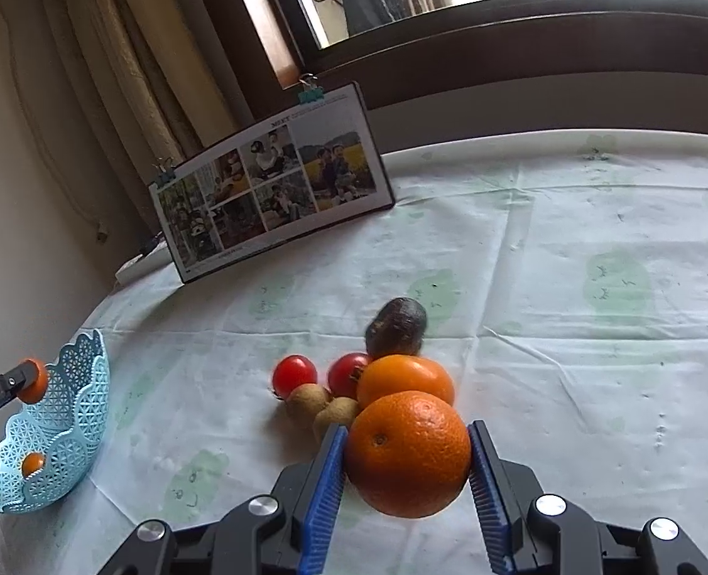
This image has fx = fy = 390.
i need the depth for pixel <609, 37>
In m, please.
Somewhere near 0.450 meters.
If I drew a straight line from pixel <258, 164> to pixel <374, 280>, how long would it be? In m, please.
roughly 0.221 meters
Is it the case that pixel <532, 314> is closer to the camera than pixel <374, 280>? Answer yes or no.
yes
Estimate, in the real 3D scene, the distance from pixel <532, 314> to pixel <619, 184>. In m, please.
0.186 meters
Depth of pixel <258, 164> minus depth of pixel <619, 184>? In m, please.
Around 0.140 meters, I think.
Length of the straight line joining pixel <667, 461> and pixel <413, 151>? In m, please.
approx 0.424 meters
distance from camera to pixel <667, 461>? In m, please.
0.103 meters from the camera.
